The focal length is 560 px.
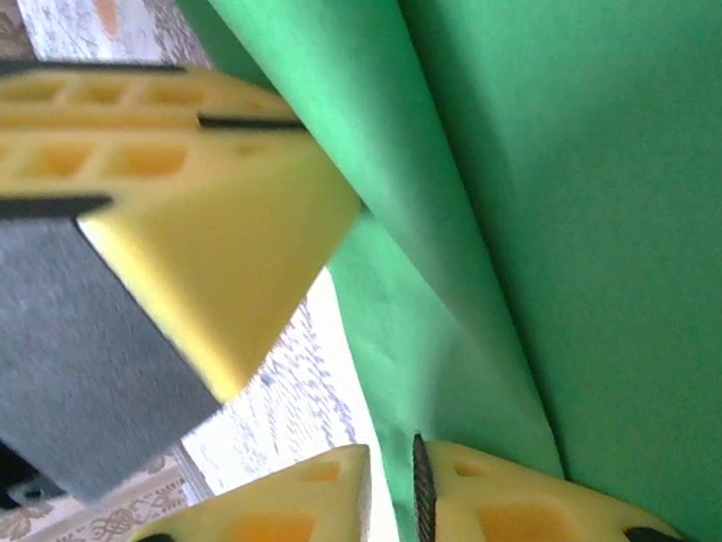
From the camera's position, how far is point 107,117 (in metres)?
0.088

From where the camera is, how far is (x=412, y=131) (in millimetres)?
66

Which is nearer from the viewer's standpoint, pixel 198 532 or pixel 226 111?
pixel 198 532

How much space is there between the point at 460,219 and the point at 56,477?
0.074 metres

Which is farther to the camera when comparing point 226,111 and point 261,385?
point 261,385

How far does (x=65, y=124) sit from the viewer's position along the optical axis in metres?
0.088

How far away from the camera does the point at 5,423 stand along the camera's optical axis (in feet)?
0.267

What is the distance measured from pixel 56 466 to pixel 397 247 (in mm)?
62

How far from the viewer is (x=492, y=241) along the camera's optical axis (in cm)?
7.1

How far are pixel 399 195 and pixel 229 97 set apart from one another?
0.140ft

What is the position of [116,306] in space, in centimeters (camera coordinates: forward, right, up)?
(7.1, -3.0, -0.4)

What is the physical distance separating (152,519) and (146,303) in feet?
2.263

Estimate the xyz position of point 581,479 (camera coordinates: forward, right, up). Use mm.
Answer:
(72, 29, -27)

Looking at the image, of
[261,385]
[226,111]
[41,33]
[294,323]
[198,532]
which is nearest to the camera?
[198,532]

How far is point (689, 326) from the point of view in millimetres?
52

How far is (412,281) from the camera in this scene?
0.082m

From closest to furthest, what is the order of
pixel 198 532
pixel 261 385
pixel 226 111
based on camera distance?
pixel 198 532, pixel 226 111, pixel 261 385

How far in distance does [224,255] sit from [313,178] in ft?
0.058

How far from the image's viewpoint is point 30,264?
6.6 cm

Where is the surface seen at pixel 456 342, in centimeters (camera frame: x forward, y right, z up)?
(7.8, 1.3, -1.0)

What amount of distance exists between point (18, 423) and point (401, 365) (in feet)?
0.184

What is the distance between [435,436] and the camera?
0.297 ft

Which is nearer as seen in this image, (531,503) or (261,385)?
(531,503)
